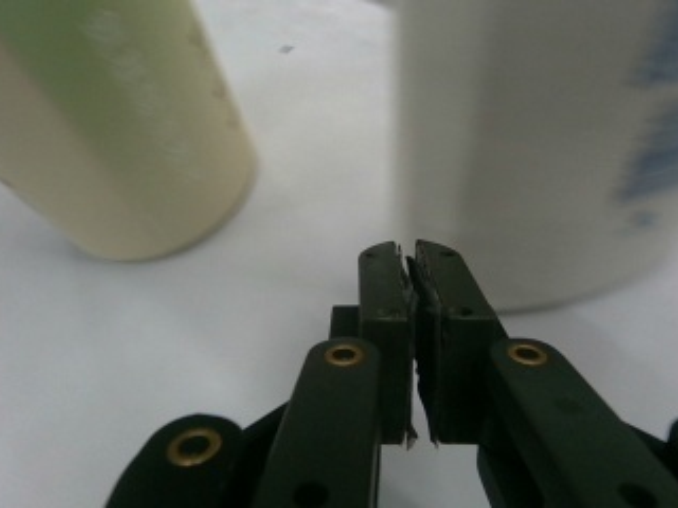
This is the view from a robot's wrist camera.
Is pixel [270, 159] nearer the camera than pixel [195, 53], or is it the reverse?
pixel [195, 53]
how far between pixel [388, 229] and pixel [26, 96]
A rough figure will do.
around 4 inches
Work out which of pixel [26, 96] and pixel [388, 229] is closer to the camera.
pixel [26, 96]
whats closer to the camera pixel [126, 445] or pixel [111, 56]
pixel [111, 56]
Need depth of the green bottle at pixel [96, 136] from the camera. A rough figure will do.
around 5 inches
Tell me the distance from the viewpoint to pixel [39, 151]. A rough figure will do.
around 5 inches
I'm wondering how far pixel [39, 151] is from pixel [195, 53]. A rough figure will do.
around 2 inches
